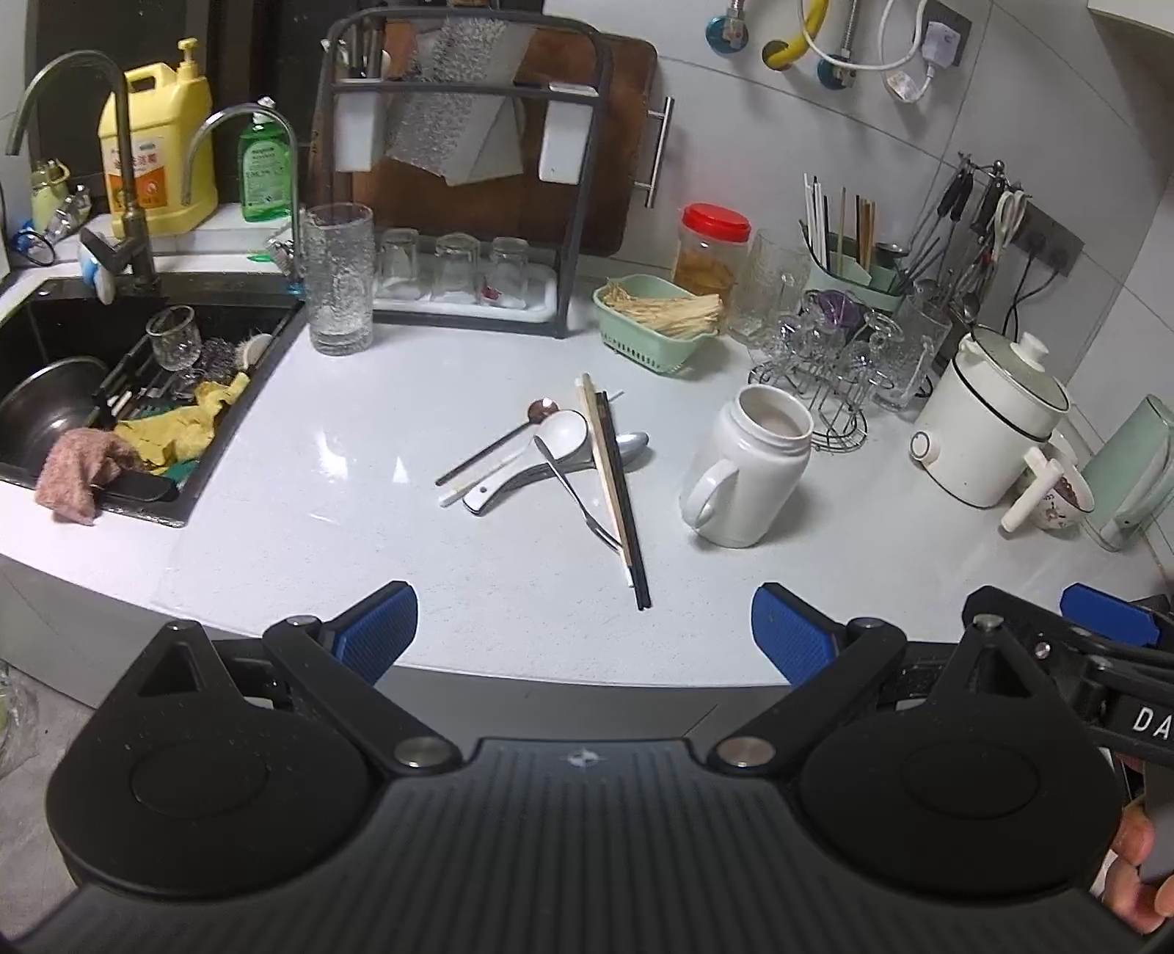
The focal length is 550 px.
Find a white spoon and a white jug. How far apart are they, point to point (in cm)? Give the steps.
White spoon: at (565, 429), depth ~ 51.2 cm
White jug: at (749, 478), depth ~ 41.6 cm
Gap in the image plane ~ 15.2 cm
Depth gap = 51.2 - 41.6 = 9.6 cm
Distance = sqrt(gap in the image plane**2 + depth gap**2) = sqrt(15.2**2 + 9.6**2) = 18.0 cm
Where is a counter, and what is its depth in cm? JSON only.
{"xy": [331, 456], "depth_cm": 46.4}
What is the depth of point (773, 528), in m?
0.500
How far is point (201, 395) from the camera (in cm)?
51.3
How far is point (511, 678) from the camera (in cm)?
35.5
